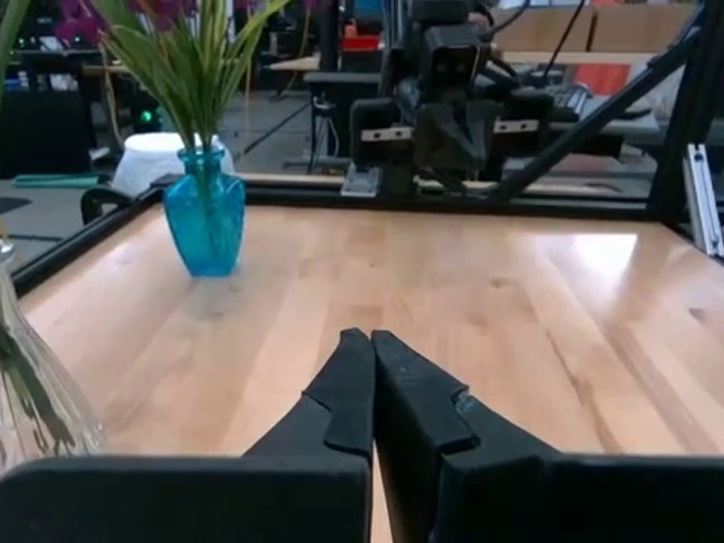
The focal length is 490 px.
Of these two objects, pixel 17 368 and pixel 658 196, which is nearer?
pixel 17 368

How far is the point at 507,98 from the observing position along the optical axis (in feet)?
1.556

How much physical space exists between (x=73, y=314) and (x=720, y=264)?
0.680 meters

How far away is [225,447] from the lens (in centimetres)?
29.2

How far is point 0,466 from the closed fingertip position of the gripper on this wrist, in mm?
209

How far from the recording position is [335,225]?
2.150 ft

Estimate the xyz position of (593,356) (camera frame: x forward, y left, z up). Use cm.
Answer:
(40.1, -18.2, -6.8)

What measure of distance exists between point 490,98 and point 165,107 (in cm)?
30.9

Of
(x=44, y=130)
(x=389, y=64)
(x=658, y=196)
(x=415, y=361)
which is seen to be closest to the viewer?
(x=415, y=361)

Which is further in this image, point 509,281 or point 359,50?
point 359,50

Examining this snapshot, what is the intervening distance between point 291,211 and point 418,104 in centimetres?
28.8

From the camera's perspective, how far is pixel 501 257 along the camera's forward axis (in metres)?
0.577

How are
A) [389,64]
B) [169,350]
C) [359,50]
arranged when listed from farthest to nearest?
[359,50]
[389,64]
[169,350]

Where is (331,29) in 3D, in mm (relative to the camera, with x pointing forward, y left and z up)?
(1218, 80, 604)

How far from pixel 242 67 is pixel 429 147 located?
0.183 meters

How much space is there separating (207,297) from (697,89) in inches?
24.74

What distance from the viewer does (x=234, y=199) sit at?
1.600ft

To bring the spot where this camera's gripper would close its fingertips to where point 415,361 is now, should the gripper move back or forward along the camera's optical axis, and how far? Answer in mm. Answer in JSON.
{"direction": "back", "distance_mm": 22}

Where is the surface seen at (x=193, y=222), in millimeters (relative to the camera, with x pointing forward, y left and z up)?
(473, 167, 49)

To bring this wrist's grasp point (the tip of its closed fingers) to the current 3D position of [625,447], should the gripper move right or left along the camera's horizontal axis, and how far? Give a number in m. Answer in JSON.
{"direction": "right", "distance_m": 0.160}

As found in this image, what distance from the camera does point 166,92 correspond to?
0.412 meters

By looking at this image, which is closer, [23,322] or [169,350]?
[23,322]

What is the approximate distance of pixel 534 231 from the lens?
2.142 ft

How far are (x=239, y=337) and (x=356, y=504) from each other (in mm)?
384

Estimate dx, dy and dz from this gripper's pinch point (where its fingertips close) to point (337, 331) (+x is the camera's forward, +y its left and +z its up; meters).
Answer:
(0.309, 0.023, -0.031)

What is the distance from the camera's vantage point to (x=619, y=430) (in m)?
0.325

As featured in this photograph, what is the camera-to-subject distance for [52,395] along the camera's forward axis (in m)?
0.222
